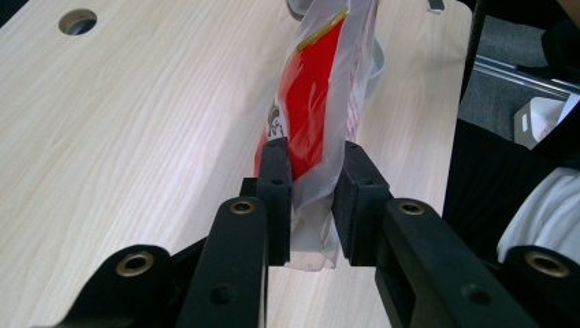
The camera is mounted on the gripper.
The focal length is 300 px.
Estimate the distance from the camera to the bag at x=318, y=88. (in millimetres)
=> 100
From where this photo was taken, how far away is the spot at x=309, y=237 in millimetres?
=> 108
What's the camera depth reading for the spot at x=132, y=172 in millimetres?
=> 320
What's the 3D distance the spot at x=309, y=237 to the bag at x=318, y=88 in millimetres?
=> 53
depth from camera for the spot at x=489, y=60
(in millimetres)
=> 1216
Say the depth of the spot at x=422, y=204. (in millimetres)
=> 80
